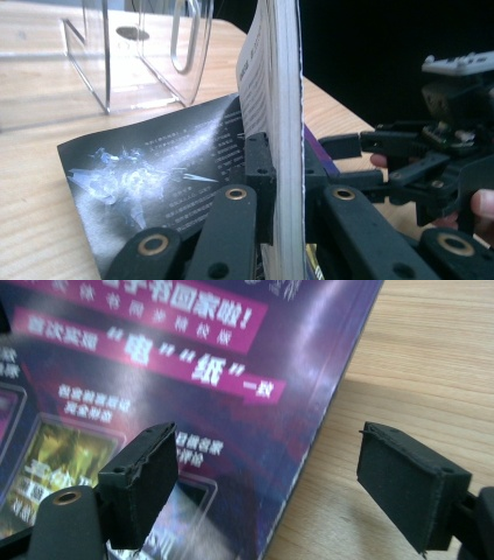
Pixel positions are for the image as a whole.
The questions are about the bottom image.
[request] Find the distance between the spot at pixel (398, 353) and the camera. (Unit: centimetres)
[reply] The camera is 16.5 cm from the spot at pixel (398, 353).
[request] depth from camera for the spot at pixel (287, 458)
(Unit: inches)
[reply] Around 3.2 in.
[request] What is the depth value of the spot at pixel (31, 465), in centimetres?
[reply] Close to 10.7 cm.
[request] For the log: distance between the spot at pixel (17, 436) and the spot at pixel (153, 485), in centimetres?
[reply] It's about 8.7 cm.
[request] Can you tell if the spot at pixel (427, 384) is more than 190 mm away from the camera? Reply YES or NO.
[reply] NO.
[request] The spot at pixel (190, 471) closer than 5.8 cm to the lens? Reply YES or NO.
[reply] NO.
